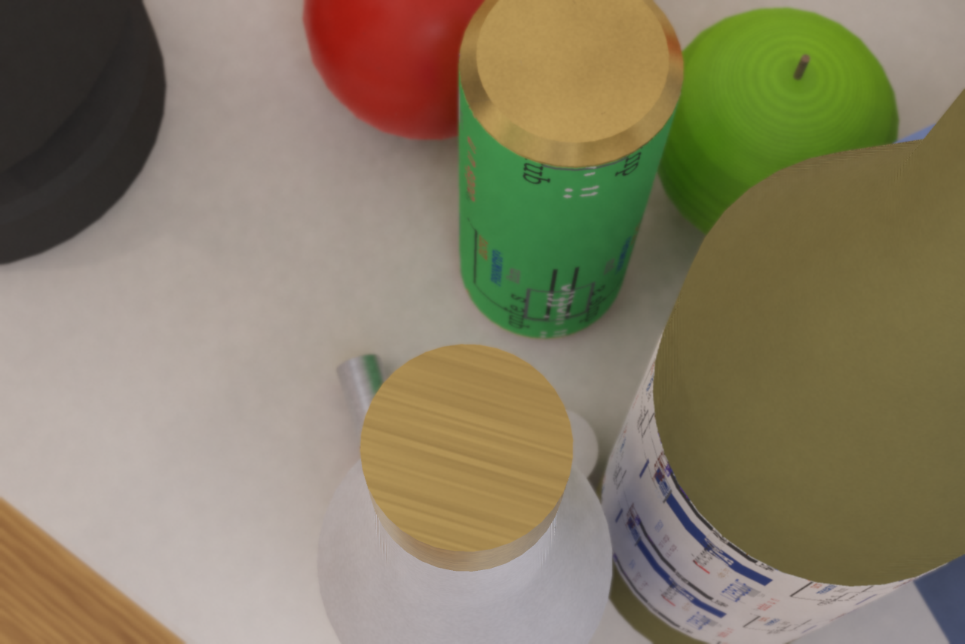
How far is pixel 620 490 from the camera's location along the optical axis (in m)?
0.344

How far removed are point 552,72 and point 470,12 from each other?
0.090 metres

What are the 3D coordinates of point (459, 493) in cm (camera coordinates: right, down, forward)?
(-0.3, 2.4, 19.6)

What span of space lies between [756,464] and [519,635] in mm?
54

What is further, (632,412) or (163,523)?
(163,523)

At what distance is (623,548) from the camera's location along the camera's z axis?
364 millimetres

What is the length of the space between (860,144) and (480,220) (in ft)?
0.374

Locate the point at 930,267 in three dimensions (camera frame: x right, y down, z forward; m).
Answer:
(0.061, -0.007, 0.192)

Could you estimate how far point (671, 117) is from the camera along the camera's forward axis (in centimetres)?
33.0

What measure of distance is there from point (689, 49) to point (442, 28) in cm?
7.5

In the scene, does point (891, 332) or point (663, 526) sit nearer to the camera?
point (891, 332)

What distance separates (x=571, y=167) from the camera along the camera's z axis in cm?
32.5

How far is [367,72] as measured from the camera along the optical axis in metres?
0.418

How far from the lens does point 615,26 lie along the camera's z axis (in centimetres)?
33.2

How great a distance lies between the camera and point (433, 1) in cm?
40.7

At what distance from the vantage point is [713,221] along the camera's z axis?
0.421m
